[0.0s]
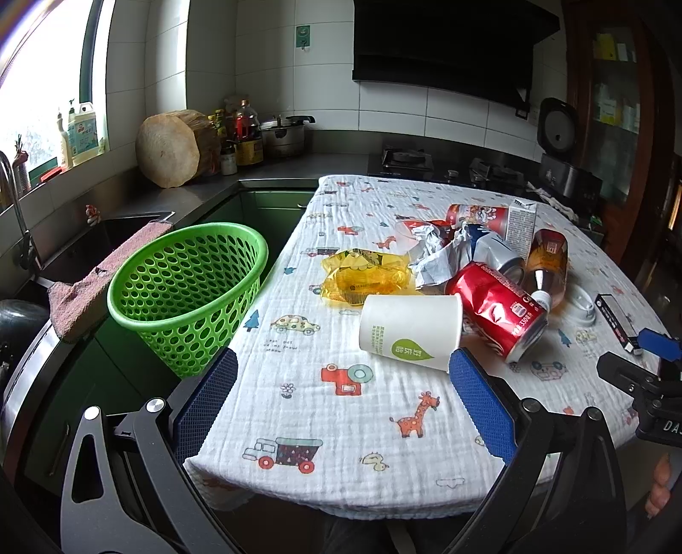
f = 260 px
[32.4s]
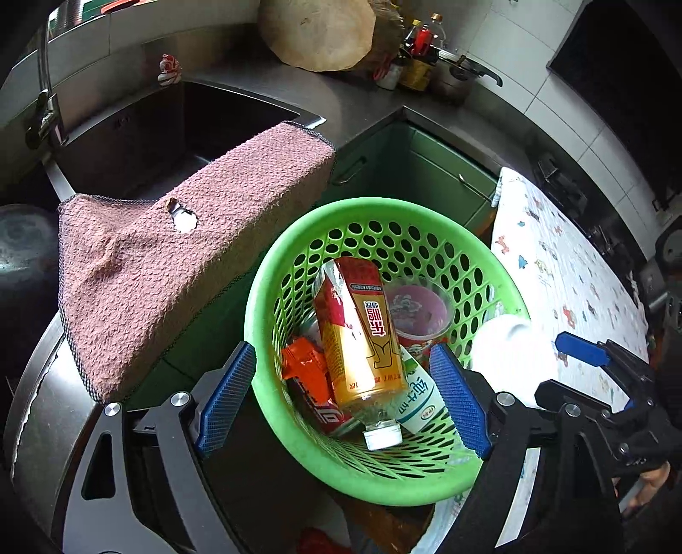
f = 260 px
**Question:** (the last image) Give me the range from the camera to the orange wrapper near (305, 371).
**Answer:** Depth: 219mm.

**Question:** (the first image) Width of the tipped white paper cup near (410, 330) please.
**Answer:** 57mm or so.

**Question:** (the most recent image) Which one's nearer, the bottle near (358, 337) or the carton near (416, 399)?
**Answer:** The bottle, it seems.

